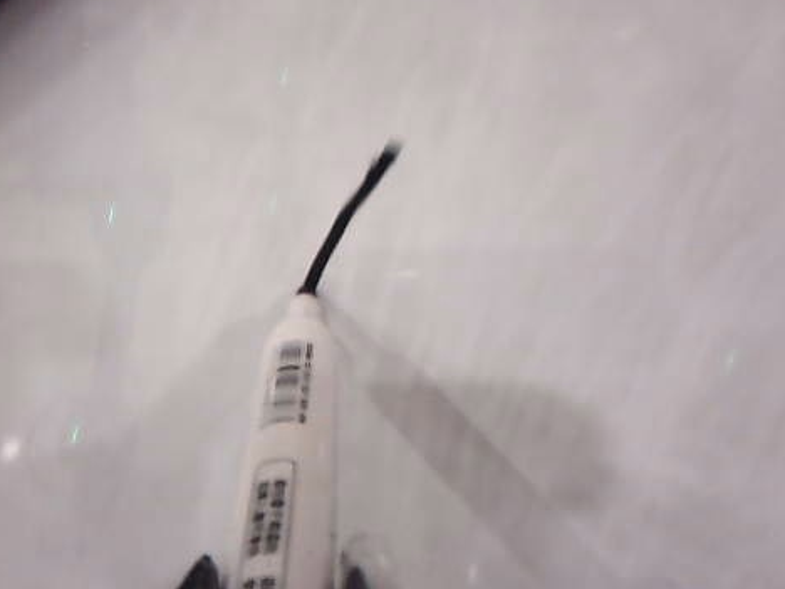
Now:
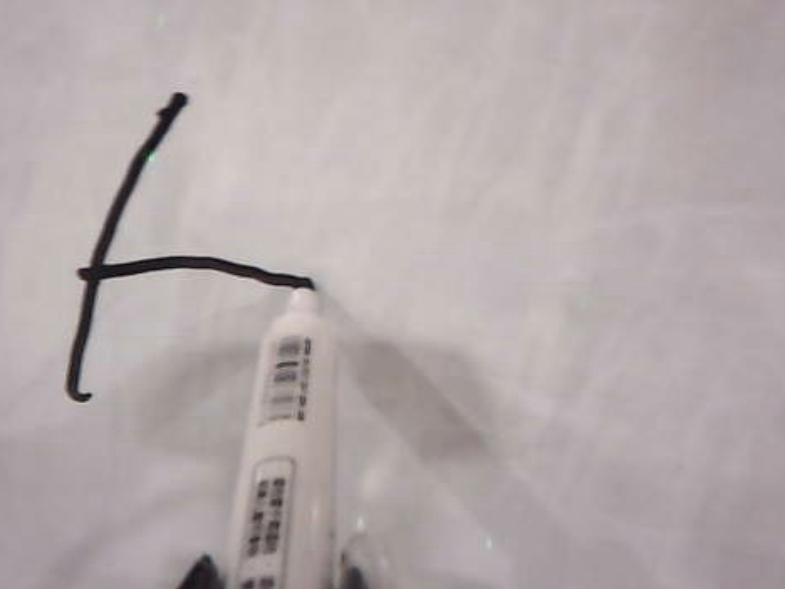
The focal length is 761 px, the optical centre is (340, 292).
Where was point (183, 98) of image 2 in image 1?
[396, 149]
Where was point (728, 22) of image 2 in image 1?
out of view
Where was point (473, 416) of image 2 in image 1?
[700, 491]
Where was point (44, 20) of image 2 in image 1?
[261, 76]
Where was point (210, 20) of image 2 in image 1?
[429, 71]
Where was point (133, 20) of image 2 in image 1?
[349, 73]
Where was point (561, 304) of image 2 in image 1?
out of view
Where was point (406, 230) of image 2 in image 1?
[631, 286]
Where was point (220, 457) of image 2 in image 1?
[411, 519]
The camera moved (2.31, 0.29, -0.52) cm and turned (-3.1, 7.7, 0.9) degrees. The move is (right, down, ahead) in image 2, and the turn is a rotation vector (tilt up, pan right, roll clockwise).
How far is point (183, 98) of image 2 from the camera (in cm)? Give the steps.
Match in image 1: (396, 149)
Lens distortion: small
With the camera's turn undone = (396, 149) rotated by (3.1, -7.7, -0.9) degrees = (291, 106)
Disparity in x = 291 − 183 = 108 px
Pixels from centre = 291 − 340 = -49 px
Depth = (focal length × move right − pixels from centre × move ahead) ÷ disparity = (761 × 2.31 − (-49) × (-0.52)) ÷ 108 = (1757.91 − 25.48) ÷ 108 = 1732.43 ÷ 108 = 16.0 cm
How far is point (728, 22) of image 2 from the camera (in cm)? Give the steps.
Match in image 1: out of view, so can't triangulate
Depth ≈ 14.4 cm
